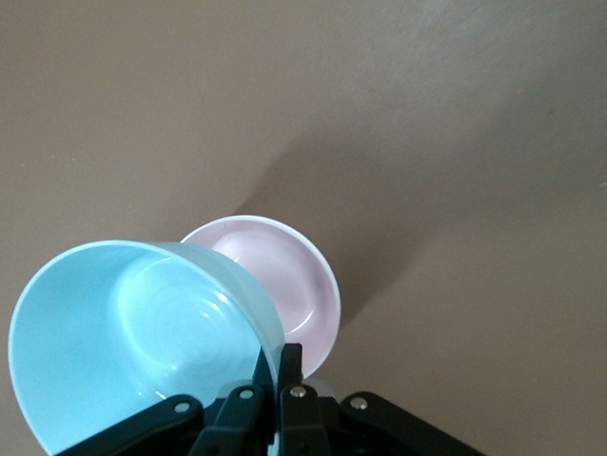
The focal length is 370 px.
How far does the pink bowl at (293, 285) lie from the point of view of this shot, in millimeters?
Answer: 262 mm
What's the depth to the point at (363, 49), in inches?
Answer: 9.4 in
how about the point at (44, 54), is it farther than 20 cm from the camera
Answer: yes
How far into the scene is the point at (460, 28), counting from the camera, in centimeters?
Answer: 22.9 cm
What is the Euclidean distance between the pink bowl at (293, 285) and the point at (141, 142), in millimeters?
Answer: 154 mm
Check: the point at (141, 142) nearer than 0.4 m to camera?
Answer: yes
